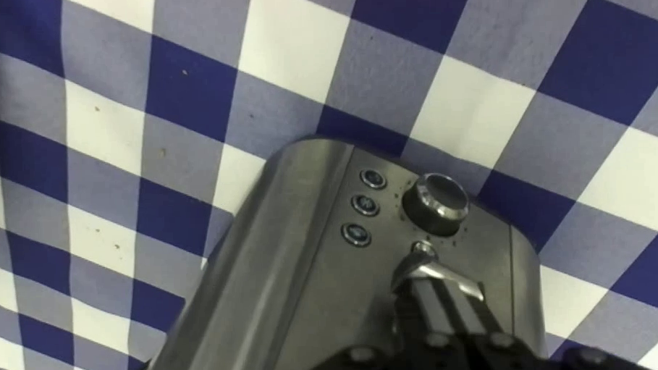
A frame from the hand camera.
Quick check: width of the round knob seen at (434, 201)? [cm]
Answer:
2.5 cm
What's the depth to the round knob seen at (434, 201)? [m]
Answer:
0.209 m
